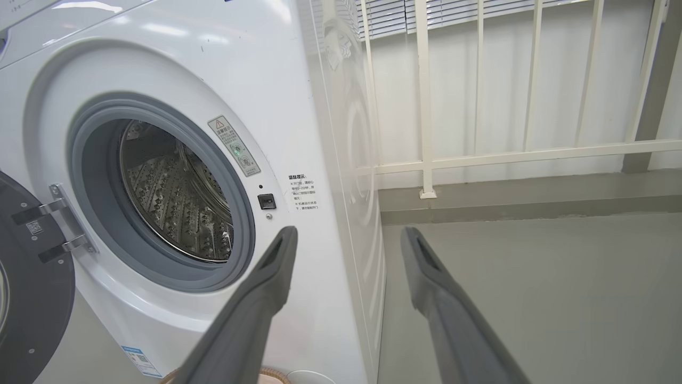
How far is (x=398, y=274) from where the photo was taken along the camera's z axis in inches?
36.01

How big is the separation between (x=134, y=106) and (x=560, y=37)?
4.703 ft

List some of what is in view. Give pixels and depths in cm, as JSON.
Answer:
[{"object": "white railing", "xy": [425, 106], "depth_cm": 110.9}]

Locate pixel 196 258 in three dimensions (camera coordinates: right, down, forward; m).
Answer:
(-0.315, 0.096, 0.573)

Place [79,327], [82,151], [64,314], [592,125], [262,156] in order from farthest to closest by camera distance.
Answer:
[592,125], [79,327], [64,314], [82,151], [262,156]

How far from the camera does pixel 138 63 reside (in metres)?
0.318

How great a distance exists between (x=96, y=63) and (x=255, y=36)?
0.245m

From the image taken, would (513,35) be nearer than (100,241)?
No

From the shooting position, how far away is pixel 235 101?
0.299 m

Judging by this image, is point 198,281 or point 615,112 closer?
point 198,281

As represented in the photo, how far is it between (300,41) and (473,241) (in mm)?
998

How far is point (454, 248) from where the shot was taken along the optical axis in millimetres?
1006

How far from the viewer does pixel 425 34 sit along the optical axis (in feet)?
3.280

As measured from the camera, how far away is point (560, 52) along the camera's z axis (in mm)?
1002

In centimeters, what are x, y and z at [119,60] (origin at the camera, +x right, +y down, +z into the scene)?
(-28.3, -19.9, 32.2)

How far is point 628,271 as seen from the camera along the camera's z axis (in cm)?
74.8

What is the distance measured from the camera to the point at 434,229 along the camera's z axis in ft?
3.788

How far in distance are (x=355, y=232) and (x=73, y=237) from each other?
531 mm
